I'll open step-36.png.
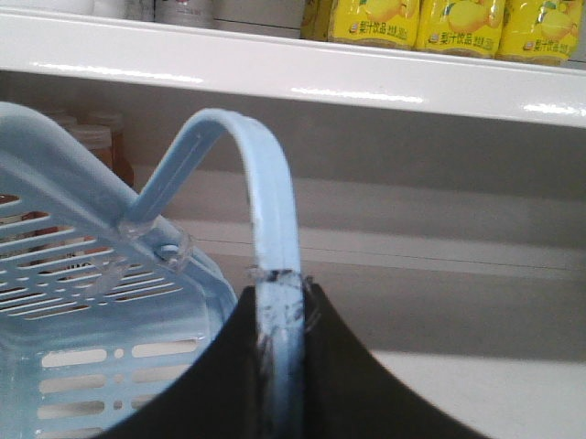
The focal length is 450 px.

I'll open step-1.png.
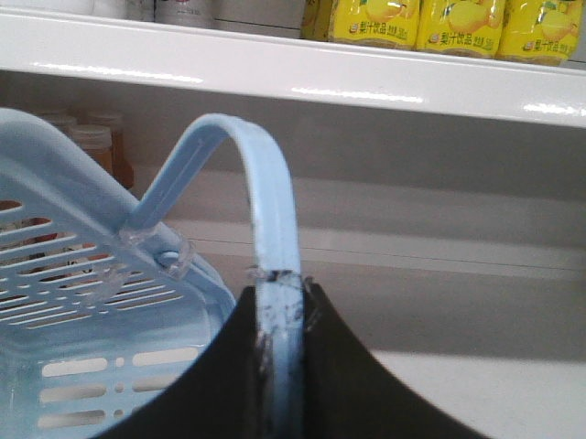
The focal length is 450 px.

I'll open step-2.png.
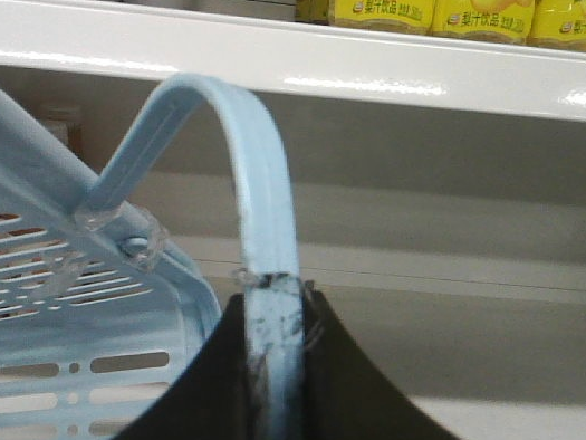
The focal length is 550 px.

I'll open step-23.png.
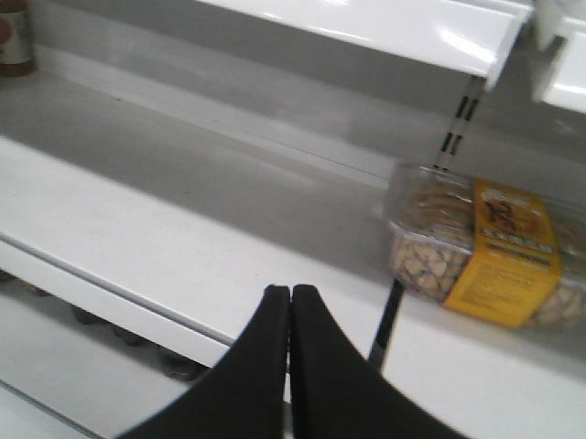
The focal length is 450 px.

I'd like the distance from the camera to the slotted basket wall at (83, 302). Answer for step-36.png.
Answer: 11.1 inches
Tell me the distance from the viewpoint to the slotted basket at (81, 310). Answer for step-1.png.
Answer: 11.7 inches
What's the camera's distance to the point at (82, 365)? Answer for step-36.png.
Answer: 12.4 inches
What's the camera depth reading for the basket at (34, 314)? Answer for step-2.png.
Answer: 11.1 inches
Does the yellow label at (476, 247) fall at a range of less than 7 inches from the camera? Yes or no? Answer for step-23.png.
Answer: No
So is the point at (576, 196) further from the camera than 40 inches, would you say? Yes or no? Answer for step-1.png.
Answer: No
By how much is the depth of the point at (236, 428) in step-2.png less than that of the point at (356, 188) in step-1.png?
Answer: 22.7 inches
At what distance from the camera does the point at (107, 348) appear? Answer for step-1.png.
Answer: 12.7 inches
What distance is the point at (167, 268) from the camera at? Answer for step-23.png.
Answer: 18.0 inches
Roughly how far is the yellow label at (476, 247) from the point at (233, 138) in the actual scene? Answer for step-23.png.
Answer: 16.9 inches
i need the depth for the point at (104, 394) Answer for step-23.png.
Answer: 26.7 inches
